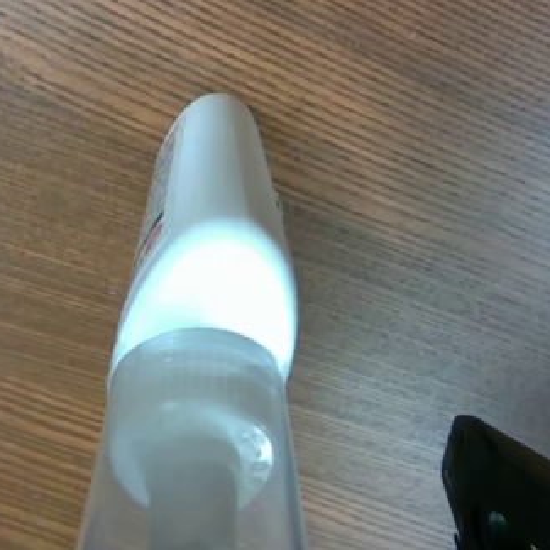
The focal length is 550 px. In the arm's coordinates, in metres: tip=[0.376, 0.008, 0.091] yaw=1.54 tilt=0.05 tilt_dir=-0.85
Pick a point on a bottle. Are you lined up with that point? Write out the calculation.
Bottle: at (193, 486)
Going straight down, the gripper lands at: (211, 202)
Gap right in the picture ≈ 0.001 m
Gap up in the picture ≈ 0.013 m (measured parallel to the ground, though from here the point appears below the landing spot)
Picture right, in the arm's axes = (cos(yaw), sin(yaw)) = (cos(1.54), sin(1.54)) = (0.031, 1.000)
Picture up, in the arm's axes = (-sin(yaw), cos(yaw)) = (-1.000, 0.031)
Move = gap right × picture right + gap up × picture up = 0.001 × (0.031, 1.000) + 0.013 × (-1.000, 0.031) = (-0.013, 0.001) m
Goal = tip + move = (0.376, 0.008) + (-0.013, 0.001) = (0.363, 0.009) m
Distance to move = √((-0.013)² + 0.001²) = 0.013 m
Lined up (within 0.02 m)? 0.013 < 0.02, so yes
